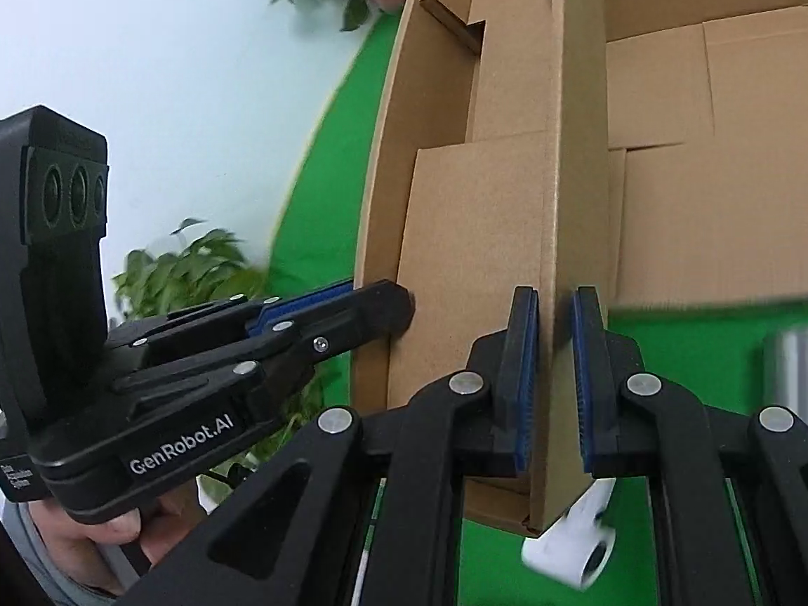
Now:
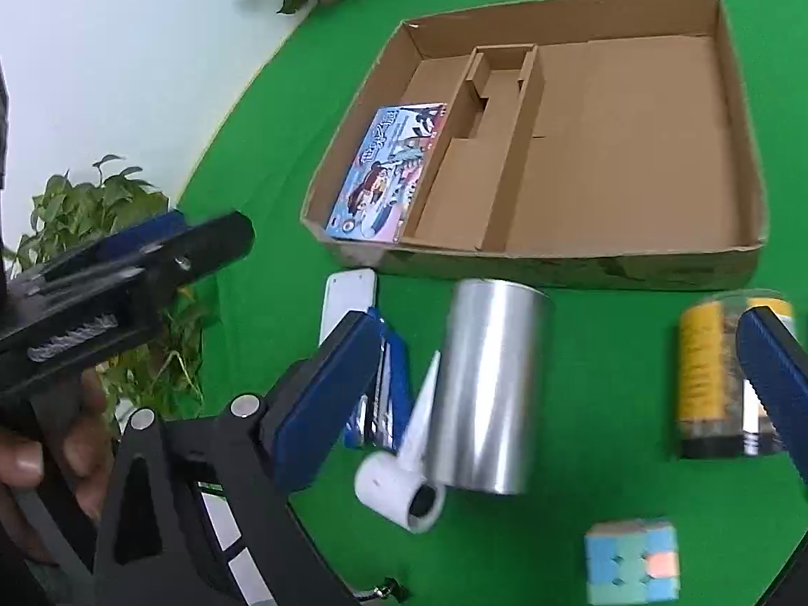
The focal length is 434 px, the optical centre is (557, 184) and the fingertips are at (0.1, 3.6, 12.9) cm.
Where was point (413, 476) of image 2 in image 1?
[590, 536]
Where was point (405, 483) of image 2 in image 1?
[582, 546]
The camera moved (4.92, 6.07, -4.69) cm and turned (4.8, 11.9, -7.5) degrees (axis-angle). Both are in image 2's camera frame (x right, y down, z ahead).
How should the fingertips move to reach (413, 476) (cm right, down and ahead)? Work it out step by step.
Same point in image 1: (590, 536)
Lens distortion: too large to triangulate
Depth ≈ 26.9 cm
Right of the camera ≈ -11.3 cm
Down from the camera ≈ 22.9 cm
From the fingertips = (right, down, depth) - fingertips = (-11.3, 22.9, 26.9) - (0.1, 3.6, 12.9) = (-11.4, 19.3, 14.0) cm
Between the fingers? no
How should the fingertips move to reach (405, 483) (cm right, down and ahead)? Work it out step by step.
Same point in image 1: (582, 546)
Lens distortion: too large to triangulate
Depth ≈ 26.2 cm
Right of the camera ≈ -11.8 cm
Down from the camera ≈ 23.2 cm
From the fingertips = (right, down, depth) - fingertips = (-11.8, 23.2, 26.2) - (0.1, 3.6, 12.9) = (-11.9, 19.6, 13.3) cm
Between the fingers? no
